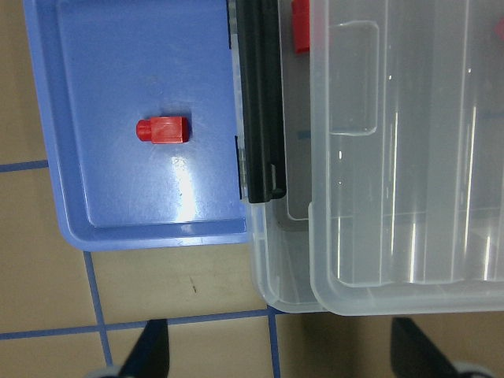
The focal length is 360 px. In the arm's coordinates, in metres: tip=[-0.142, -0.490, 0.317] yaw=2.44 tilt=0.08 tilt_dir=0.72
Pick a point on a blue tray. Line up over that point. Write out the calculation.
Blue tray: at (118, 63)
Where the gripper would land: (271, 227)
Offset right in the image ≈ -0.180 m
Offset up in the image ≈ 0.157 m
Image right, in the arm's axes = (cos(yaw), sin(yaw)) = (cos(2.44), sin(2.44)) = (-0.764, 0.645)
Image up, in the arm's axes = (-sin(yaw), cos(yaw)) = (-0.645, -0.764)
Move = offset right · image right + offset up · image up = -0.180 · (-0.764, 0.645) + 0.157 · (-0.645, -0.764) = (0.036, -0.236) m
New position = tip + move = (-0.142, -0.490) + (0.036, -0.236) = (-0.106, -0.726) m
Distance to move = √(0.036² + (-0.236)²) = 0.239 m
Lined up to begin with (within 0.02 m)? 0.239 ≥ 0.02, so no
